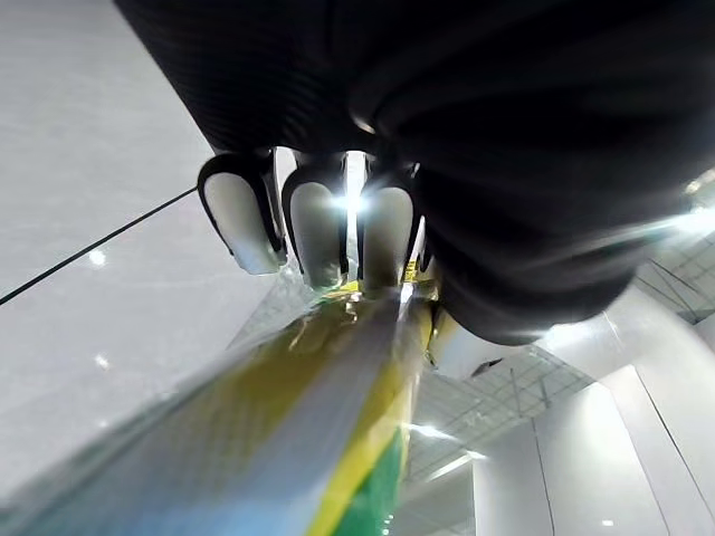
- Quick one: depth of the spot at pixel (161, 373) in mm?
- 368 millimetres.
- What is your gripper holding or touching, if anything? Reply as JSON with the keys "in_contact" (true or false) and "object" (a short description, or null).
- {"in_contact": true, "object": "shiny item with yellow, green and white colouring"}
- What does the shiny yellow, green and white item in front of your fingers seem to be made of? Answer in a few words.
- Shiny plastic, possibly plastic packaging
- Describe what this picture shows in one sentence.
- A dark robotic hand with pale fingertip pads grips a shiny yellow, green and white item in a bright room with white surfaces and ceiling lights.
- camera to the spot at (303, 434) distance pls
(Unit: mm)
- 71 millimetres.
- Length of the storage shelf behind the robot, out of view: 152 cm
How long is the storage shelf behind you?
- The storage shelf behind me is 152 cm long.
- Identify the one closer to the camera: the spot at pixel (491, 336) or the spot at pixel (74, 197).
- The spot at pixel (491, 336).
